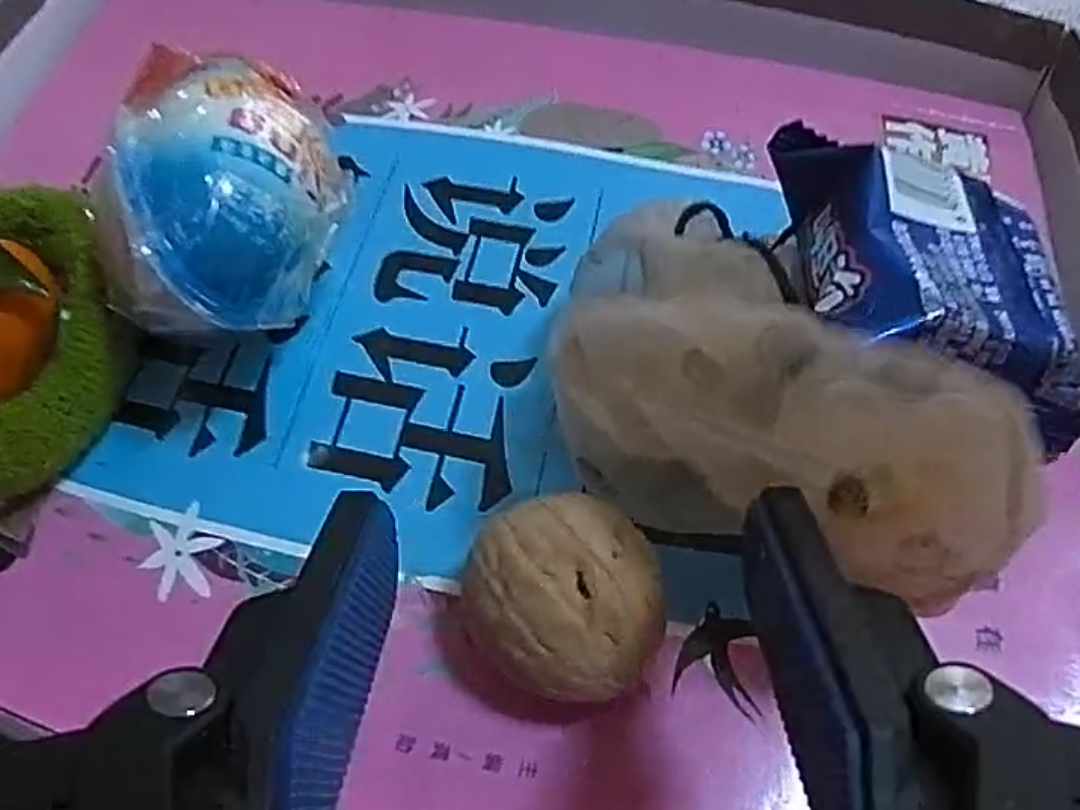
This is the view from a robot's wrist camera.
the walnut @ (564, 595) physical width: 3.3 cm
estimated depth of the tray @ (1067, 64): 23.2 cm
